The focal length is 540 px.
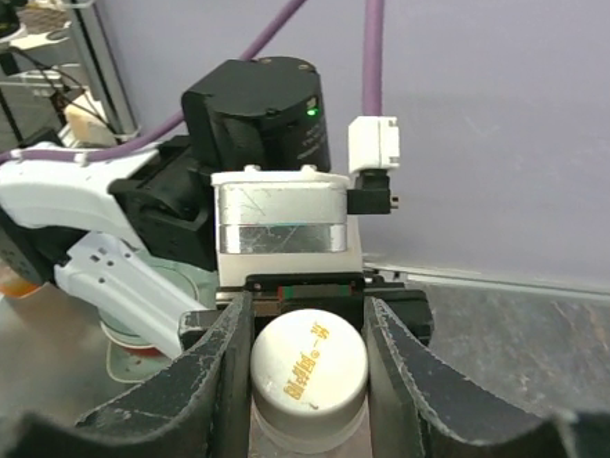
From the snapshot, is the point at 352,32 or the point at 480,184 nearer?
the point at 352,32

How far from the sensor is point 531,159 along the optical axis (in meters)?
0.646

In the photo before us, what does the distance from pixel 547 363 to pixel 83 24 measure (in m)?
0.671

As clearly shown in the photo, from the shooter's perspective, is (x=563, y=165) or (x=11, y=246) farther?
(x=563, y=165)

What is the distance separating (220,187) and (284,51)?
47.7cm

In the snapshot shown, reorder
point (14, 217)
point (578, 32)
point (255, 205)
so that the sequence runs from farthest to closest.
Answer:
point (578, 32) > point (14, 217) > point (255, 205)

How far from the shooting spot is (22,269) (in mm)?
515

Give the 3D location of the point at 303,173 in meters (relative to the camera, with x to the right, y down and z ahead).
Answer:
(0.000, -0.019, 0.187)

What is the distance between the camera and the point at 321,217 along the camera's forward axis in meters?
0.174

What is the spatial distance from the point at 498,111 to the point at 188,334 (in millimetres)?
514

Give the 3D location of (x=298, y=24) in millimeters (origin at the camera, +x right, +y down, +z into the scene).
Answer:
(-7, -222, 591)

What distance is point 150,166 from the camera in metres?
0.342

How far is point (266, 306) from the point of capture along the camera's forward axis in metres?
0.208

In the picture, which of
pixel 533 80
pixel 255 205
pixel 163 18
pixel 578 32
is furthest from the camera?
pixel 163 18

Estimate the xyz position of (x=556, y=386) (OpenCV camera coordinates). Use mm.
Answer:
(292, 183, 614)

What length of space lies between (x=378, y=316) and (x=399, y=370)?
4.0 centimetres

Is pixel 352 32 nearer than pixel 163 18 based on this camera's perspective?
Yes

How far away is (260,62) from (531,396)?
0.517 meters

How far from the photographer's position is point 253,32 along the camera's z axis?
0.609 m

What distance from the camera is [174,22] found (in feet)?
2.043

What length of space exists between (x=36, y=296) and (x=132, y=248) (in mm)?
337

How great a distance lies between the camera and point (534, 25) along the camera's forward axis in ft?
1.764

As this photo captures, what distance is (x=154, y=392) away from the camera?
82 mm
